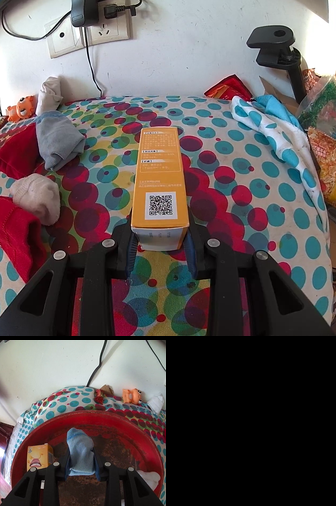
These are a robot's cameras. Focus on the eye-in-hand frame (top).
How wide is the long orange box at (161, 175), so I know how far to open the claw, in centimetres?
About 3.1 centimetres across.
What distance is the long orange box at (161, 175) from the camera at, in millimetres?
Around 102 millimetres.
